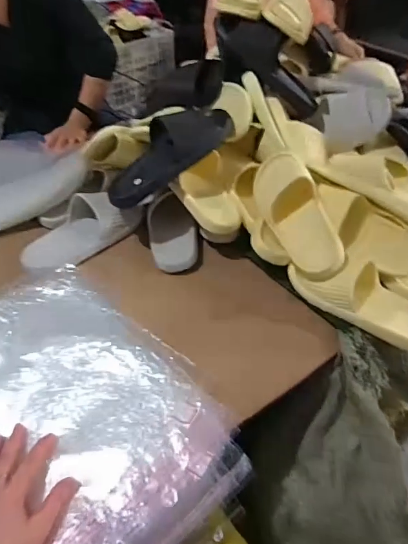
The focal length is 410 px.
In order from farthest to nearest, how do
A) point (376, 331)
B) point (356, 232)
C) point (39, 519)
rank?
point (356, 232), point (376, 331), point (39, 519)

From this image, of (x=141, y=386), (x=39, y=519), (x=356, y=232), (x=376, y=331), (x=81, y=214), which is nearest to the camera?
(x=39, y=519)

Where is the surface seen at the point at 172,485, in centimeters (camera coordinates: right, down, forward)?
(-3.7, 25.3, 49.1)

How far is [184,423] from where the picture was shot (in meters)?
0.535

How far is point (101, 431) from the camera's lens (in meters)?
0.531

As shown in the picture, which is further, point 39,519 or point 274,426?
point 274,426

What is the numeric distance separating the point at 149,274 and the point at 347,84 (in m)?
0.579

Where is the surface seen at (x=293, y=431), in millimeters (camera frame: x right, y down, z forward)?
(144, 257, 664)

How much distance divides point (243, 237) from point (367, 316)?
27.6 centimetres

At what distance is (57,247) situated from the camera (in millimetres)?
799

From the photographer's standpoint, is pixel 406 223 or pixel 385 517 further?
pixel 406 223

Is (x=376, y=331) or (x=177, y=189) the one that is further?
(x=177, y=189)

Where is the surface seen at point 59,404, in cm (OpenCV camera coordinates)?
(-19.6, 17.9, 56.1)

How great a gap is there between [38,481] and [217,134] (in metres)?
0.621

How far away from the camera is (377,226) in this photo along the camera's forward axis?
0.735m

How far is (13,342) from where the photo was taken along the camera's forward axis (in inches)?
24.88

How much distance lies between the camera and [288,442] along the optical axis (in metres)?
0.662

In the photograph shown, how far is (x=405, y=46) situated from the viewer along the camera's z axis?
2065 millimetres

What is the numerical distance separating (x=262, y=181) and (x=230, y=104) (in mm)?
172

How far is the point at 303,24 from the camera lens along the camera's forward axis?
87.5 cm

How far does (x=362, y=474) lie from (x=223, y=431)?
269 millimetres

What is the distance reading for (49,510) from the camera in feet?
1.510

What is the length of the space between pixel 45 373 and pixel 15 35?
3.801ft
